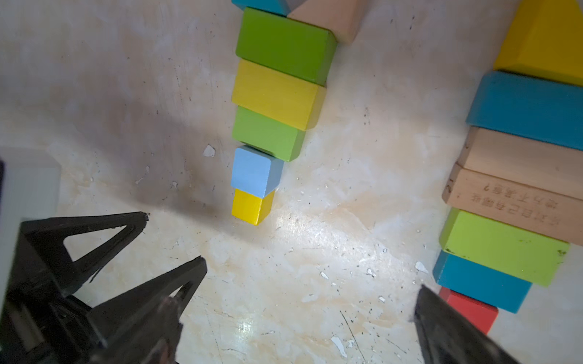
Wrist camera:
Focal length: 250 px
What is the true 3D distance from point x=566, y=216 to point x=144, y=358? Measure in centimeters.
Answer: 21.6 centimeters
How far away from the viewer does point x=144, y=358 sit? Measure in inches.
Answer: 3.0 inches
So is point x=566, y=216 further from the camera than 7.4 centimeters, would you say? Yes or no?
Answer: Yes
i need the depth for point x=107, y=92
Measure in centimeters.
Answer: 25.2 centimeters
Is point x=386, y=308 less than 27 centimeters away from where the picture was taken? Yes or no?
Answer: Yes
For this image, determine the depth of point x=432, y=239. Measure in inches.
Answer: 7.2 inches
